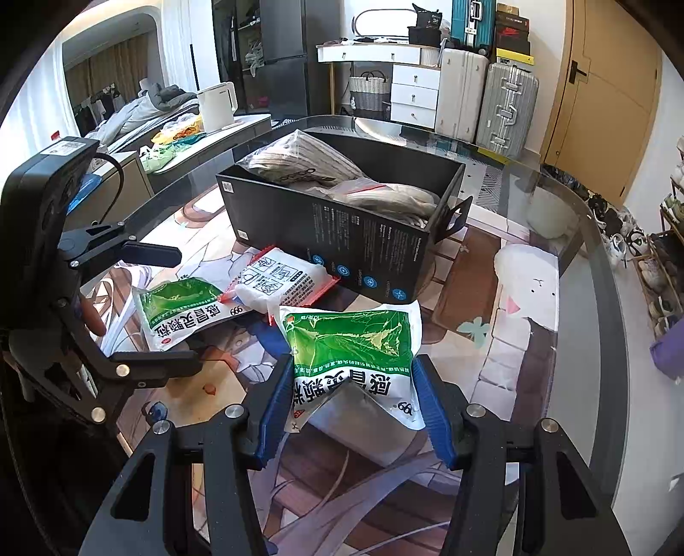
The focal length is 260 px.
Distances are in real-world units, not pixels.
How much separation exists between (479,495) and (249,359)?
15.5 cm

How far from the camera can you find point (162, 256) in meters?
0.171

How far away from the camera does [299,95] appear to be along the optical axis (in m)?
1.742

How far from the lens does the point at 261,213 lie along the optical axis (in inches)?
7.25

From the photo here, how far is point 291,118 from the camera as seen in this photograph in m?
1.971

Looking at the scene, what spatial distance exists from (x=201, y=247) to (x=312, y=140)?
0.152 m

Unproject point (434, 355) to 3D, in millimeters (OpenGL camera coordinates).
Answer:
(53, -39, -165)

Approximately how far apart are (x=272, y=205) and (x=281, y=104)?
251.6 cm

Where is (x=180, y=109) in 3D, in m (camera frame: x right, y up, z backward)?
(-1.213, 1.296, -1.161)

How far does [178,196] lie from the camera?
1.046 ft

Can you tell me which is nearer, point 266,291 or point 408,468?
point 408,468

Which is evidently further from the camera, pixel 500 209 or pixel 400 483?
pixel 500 209

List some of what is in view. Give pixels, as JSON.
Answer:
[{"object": "round glass table", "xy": [599, 265]}]

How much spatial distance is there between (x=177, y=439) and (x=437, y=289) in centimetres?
19.2

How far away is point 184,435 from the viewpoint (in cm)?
6.3

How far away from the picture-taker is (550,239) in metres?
0.269

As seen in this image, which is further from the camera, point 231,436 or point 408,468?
point 408,468

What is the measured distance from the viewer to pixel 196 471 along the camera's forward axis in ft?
0.365
